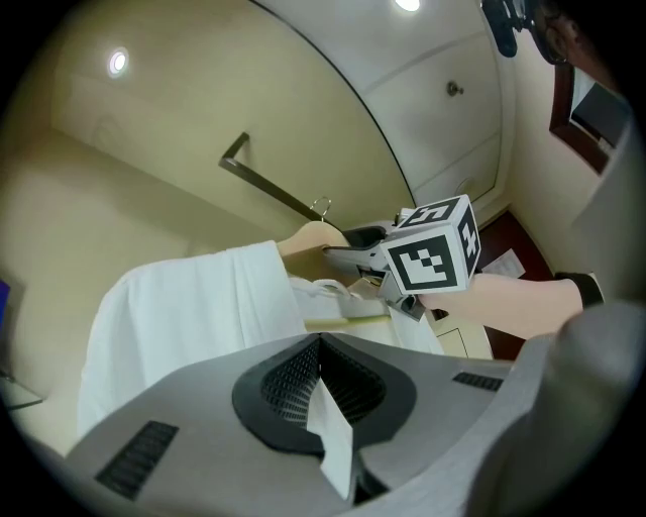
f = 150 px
[request] What's the depth of pixel (423, 187) in this frame?
[reply] About 74.5 centimeters
[request] Check the photo: how much farther is pixel (316, 150) than pixel (322, 124)?
[reply] About 6.2 centimeters
[request] Judge whether pixel (312, 181) lies more than 60 centimeters away from the camera. Return a boolean.
[reply] False
[request] Pixel (230, 196) — depth?
[reply] About 46.4 centimeters
